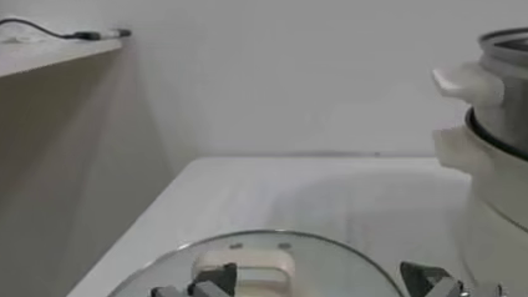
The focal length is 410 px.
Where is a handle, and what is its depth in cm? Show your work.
Position in the image: (467, 82)
Endpoints: (437, 84), (503, 84)
Apparent span = 503 - 437 = 66 px
Actual span ≈ 4.8 cm
Depth = focal length · actual span / apparent span = 410 · 4.8 / 66 = 29.8 cm
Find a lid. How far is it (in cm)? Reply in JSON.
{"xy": [335, 280], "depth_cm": 40.3}
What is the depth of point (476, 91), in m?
0.315
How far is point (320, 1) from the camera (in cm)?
61.9
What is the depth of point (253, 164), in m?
0.693
